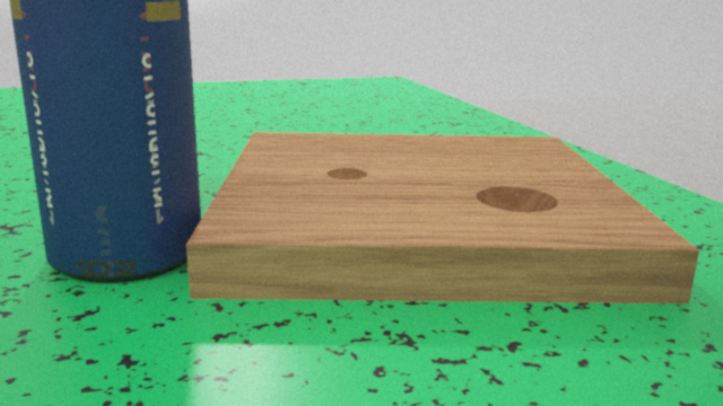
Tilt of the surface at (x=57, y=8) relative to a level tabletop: 90 deg
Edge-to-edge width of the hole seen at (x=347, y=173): 2.1 centimetres
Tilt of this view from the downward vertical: 71 deg
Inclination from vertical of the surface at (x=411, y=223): 90 deg
